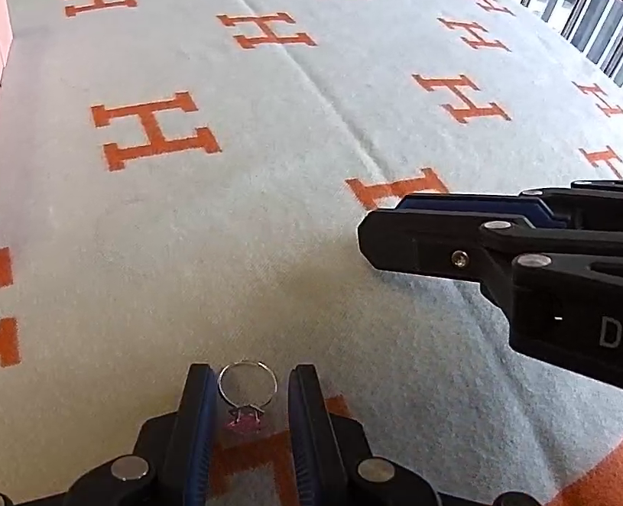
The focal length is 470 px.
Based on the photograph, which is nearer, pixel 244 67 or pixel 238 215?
pixel 238 215

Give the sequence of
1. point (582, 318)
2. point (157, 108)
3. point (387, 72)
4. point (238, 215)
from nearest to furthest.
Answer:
point (582, 318), point (238, 215), point (157, 108), point (387, 72)

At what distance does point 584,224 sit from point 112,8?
0.903 ft

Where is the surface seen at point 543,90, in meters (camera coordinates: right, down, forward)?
(0.169, -0.115, 0.295)

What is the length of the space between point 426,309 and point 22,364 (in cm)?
13.1

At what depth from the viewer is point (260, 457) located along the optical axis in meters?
0.12

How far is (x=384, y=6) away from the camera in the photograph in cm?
31.4

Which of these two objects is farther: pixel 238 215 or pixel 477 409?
pixel 238 215

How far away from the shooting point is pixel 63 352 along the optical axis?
121 mm

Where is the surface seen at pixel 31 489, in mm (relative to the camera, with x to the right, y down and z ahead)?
(-71, 63, 96)

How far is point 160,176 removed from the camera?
0.551ft

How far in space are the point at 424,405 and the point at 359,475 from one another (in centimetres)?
6.7

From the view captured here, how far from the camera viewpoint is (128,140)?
0.580 feet

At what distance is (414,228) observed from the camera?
0.433ft

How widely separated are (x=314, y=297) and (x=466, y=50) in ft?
0.80

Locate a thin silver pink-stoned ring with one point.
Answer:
[245,398]

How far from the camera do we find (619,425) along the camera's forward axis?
0.484 feet

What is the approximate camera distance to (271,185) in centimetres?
17.7
